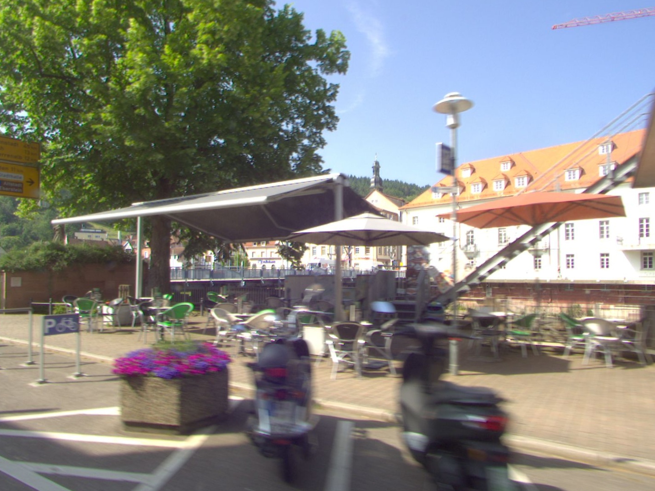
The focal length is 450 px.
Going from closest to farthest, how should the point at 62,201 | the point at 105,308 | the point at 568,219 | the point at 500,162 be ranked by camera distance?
the point at 568,219 < the point at 105,308 < the point at 62,201 < the point at 500,162

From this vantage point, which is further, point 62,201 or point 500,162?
point 500,162

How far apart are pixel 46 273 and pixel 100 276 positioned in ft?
6.41

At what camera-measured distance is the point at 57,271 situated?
15.7 m

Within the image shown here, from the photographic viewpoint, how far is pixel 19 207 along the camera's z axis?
1709 centimetres

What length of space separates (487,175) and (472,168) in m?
3.09

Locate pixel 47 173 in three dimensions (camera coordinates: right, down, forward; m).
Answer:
(-11.63, -2.89, 18.52)

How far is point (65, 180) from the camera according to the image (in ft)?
61.0

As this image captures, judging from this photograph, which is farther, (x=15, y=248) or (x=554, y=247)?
(x=554, y=247)

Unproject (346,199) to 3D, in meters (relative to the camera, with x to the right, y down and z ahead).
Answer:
(0.42, -1.03, 10.51)

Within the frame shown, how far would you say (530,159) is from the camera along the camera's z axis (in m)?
64.1

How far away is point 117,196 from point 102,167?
306cm

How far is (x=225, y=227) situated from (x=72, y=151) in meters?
8.45

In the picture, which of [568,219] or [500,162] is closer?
[568,219]

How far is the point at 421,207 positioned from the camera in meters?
68.9

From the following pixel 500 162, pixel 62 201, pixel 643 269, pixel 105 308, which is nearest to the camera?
pixel 105 308

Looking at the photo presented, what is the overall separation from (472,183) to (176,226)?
2173 inches

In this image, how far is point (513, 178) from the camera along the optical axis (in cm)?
6275

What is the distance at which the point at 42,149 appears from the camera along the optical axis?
15641 millimetres

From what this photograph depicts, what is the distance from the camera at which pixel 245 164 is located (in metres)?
14.8

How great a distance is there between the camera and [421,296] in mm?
11373

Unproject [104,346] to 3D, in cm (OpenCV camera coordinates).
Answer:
(-419, 183, 832)

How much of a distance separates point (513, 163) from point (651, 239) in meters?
21.0
